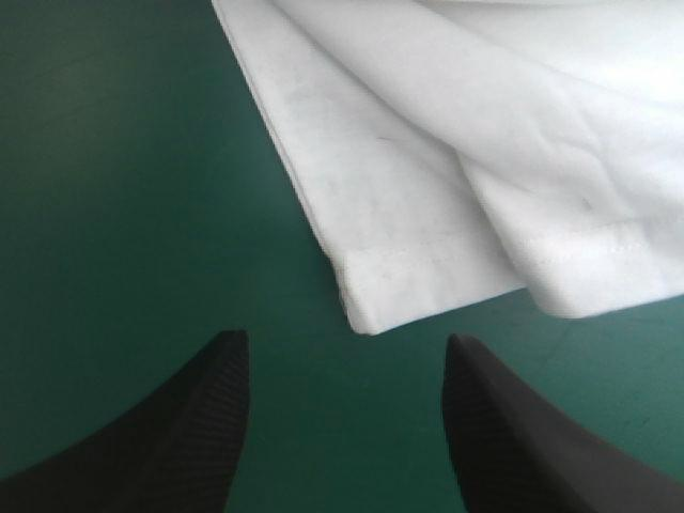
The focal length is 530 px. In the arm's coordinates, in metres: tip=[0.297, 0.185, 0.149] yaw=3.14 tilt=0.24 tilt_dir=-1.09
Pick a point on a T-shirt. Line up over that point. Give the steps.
T-shirt: pixel (363, 305)
Going straight down, the gripper lands at: (363, 304)
Error right in the picture ≈ 0.001 m
Error up in the picture ≈ -0.001 m
Picture right, in the arm's axes = (cos(yaw), sin(yaw)) = (cos(3.14), sin(3.14)) = (-1.000, 0.002)
Picture up, in the arm's axes = (-sin(yaw), cos(yaw)) = (-0.002, -1.000)
Move = error right × picture right + error up × picture up = 0.001 × (-1.000, 0.002) + (-0.001) × (-0.002, -1.000) = (-0.001, 0.001) m
New position = tip + move = (0.297, 0.185) + (-0.001, 0.001) = (0.296, 0.186) m
Length of the move = √((-0.001)² + 0.001²) = 0.001 m
Already lined up (within 0.02 m)? 0.001 < 0.02, so yes
